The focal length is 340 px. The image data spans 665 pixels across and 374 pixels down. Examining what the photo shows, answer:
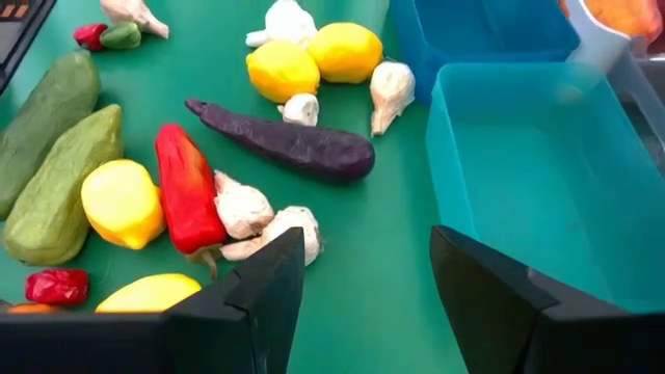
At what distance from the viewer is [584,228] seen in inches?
10.11

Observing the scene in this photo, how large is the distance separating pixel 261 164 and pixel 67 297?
160 millimetres

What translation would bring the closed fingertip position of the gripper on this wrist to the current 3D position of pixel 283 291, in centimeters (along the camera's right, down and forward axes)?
(-2.2, 0.6, -2.9)

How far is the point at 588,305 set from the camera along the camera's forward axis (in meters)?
0.058

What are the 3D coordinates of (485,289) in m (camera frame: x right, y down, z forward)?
(0.034, 0.022, 0.073)

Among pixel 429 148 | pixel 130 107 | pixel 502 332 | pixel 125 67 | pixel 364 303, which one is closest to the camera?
pixel 502 332

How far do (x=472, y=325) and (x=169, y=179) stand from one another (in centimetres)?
22.3

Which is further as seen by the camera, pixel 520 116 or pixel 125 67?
pixel 125 67

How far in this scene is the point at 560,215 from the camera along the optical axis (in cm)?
26.3

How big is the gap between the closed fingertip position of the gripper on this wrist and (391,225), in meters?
0.156

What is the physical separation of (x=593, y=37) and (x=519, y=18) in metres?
0.097

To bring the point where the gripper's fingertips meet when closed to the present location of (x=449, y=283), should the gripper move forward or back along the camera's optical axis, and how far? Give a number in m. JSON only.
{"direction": "back", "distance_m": 0.019}

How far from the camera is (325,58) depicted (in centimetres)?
30.2

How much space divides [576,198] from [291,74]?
0.832ft

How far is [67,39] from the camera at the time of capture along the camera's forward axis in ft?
1.187

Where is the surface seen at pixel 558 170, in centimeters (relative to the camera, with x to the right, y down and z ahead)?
(19.1, -1.4, 28.2)

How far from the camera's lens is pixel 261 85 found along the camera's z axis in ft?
0.974

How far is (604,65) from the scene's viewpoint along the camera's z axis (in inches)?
10.17

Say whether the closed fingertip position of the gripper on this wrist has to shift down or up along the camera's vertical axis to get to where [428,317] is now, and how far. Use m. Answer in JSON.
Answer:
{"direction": "down", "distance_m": 0.070}

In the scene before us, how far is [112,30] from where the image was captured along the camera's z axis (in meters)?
0.341

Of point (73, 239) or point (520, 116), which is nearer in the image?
point (73, 239)

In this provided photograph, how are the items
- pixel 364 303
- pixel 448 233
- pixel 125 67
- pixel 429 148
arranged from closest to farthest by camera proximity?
pixel 448 233 < pixel 364 303 < pixel 429 148 < pixel 125 67

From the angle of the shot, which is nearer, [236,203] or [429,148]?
[236,203]

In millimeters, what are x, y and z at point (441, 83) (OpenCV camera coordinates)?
(83, -79, 256)

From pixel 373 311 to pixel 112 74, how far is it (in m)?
0.337

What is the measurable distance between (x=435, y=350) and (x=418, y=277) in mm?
48

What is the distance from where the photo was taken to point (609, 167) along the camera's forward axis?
0.795ft
